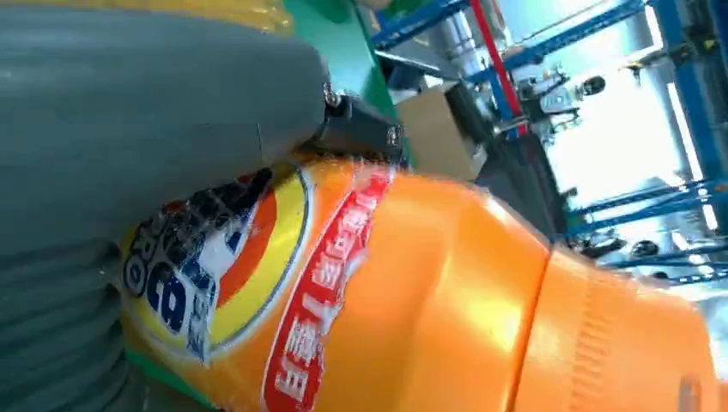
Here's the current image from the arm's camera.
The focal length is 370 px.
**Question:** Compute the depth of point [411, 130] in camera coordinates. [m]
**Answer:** roughly 0.761m

